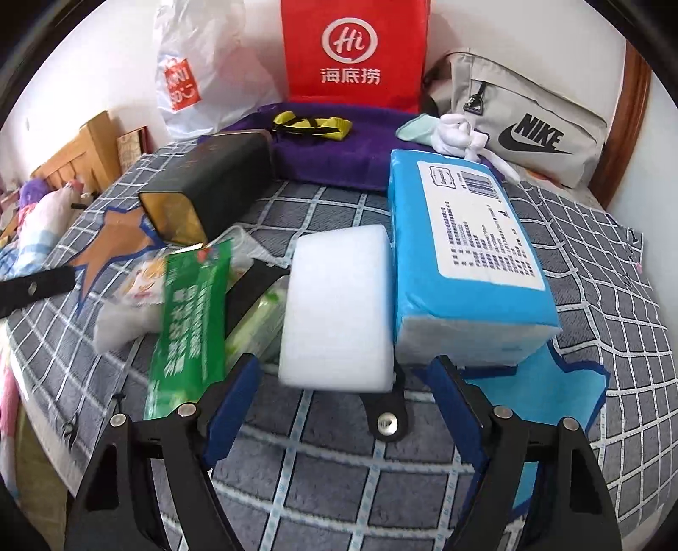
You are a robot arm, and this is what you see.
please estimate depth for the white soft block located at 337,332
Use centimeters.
11.1 cm
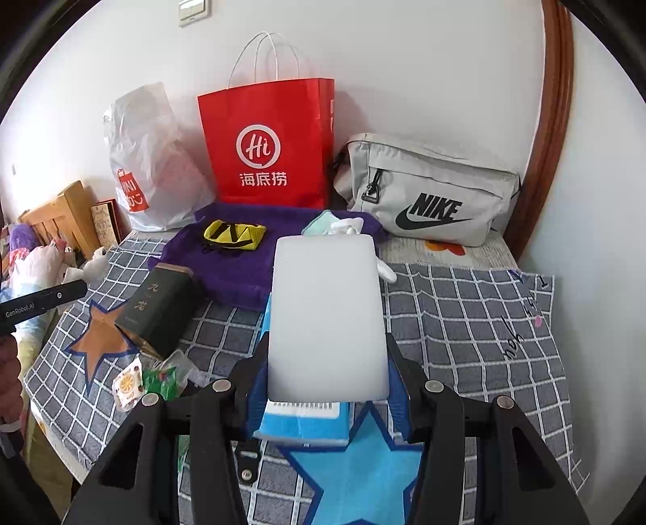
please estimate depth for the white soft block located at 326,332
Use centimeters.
10.4 cm
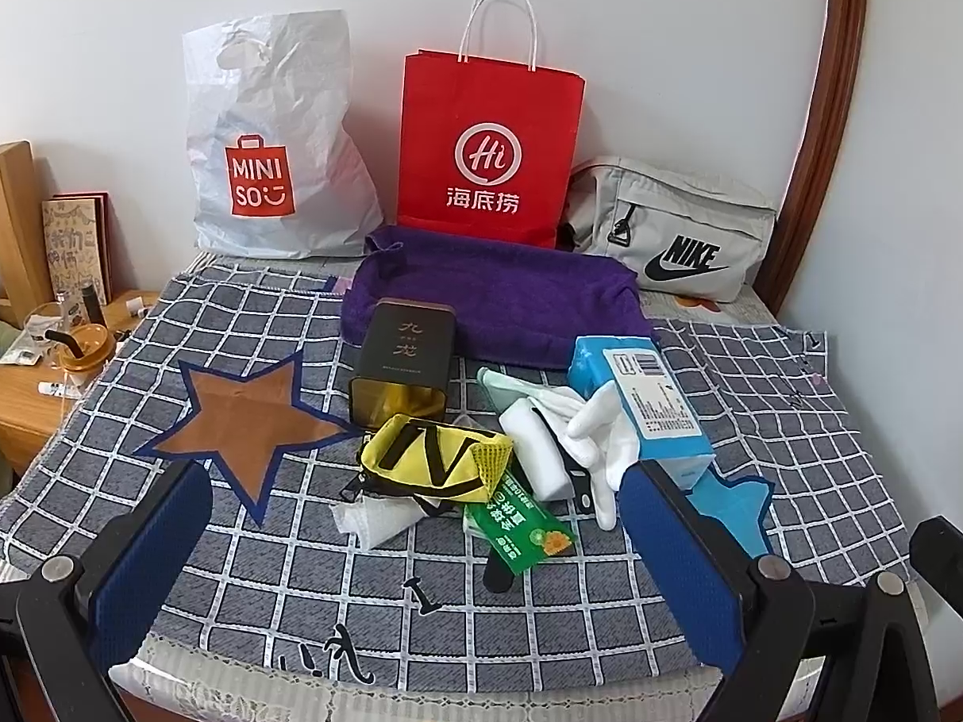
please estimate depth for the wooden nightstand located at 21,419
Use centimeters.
55.3 cm
